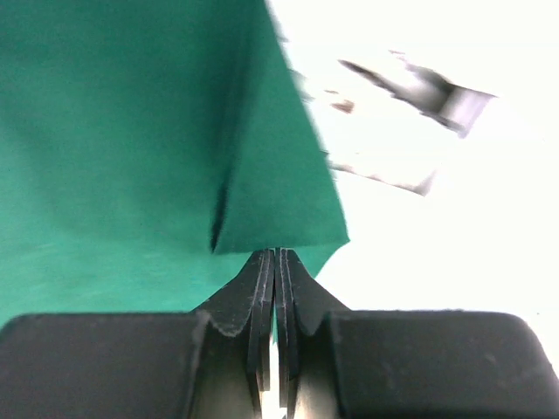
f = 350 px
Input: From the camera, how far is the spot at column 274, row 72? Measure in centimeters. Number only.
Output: 11.7
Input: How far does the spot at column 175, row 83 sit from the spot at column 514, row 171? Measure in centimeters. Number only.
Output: 28.2
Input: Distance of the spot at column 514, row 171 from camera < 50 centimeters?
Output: Yes.
